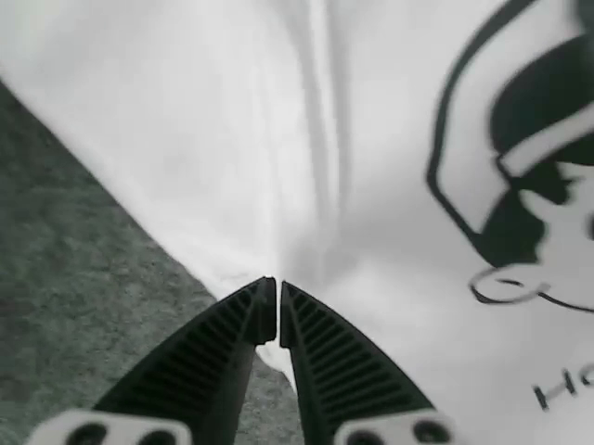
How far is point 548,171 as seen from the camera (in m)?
0.132

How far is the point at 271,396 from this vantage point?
7.59 inches

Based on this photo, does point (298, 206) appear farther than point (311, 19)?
Yes

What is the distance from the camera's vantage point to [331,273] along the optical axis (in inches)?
5.75

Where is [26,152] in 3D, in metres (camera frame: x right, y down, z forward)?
(-0.092, -0.023, 0.137)

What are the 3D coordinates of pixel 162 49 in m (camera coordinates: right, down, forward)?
(-0.041, -0.050, 0.122)

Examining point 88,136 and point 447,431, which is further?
point 88,136

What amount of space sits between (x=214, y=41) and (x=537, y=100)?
0.314 ft

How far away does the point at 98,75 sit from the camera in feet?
0.408

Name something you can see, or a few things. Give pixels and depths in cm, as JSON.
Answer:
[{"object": "white shirt", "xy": [371, 139], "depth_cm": 13.1}]

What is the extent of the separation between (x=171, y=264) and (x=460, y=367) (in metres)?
0.115

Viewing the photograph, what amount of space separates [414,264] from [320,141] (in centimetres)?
5.3

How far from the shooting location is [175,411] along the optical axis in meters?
0.080

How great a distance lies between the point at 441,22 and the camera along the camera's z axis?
11.6 centimetres

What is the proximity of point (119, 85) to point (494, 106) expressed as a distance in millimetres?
112

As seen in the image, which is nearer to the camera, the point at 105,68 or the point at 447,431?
the point at 447,431

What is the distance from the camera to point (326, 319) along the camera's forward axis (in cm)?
11.2

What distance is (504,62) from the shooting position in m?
0.119
